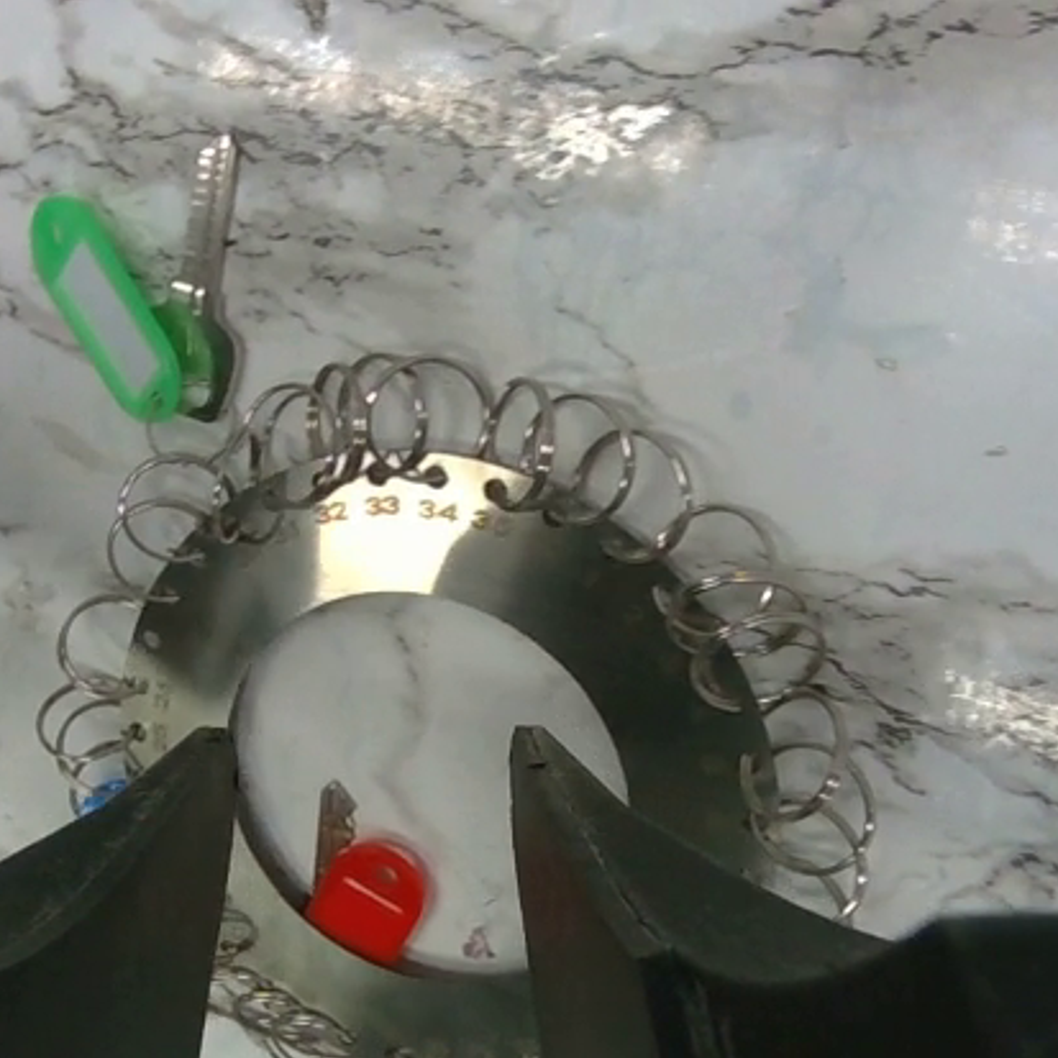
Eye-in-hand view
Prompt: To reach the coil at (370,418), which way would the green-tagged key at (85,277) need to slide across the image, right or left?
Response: right

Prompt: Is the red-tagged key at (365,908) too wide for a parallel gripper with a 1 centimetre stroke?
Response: yes

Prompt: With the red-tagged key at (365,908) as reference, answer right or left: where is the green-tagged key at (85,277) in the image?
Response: left

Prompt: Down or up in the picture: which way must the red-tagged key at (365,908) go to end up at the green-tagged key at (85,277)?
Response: up

